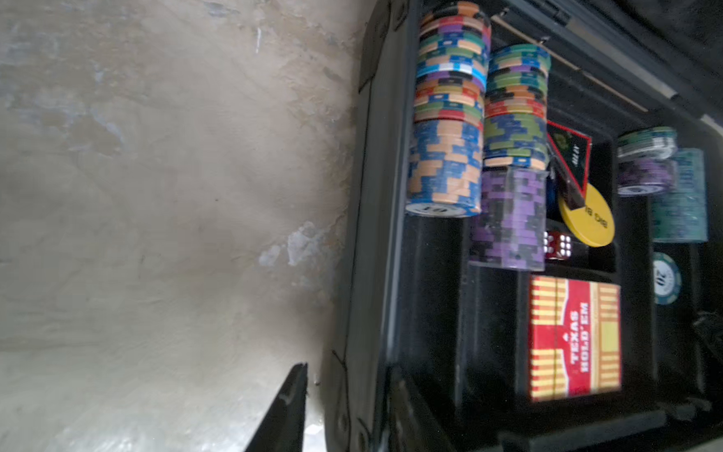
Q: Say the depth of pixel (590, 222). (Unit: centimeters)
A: ~18.7 centimeters
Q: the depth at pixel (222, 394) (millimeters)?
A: ~116 millimeters
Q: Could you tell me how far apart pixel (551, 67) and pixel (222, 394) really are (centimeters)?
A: ~22.8 centimeters
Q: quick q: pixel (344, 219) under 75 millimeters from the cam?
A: no
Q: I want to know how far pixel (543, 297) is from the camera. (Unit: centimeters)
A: ~16.5 centimeters
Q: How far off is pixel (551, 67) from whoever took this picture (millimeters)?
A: ~158 millimeters
